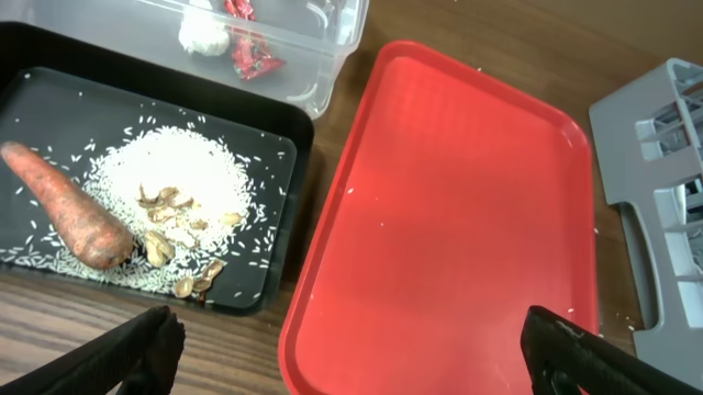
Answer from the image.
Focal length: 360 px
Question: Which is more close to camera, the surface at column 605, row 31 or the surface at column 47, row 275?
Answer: It's the surface at column 47, row 275.

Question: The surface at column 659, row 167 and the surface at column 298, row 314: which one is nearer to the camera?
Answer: The surface at column 298, row 314, by the look of it.

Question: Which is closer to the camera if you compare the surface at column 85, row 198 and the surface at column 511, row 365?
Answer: Closer: the surface at column 85, row 198

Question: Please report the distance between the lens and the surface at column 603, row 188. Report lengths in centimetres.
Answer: It's 45.3 cm away.

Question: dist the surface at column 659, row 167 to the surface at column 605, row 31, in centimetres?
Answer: Best guess: 32.4 cm.

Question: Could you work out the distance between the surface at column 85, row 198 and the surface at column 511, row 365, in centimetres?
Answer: About 38.3 cm, straight-line.

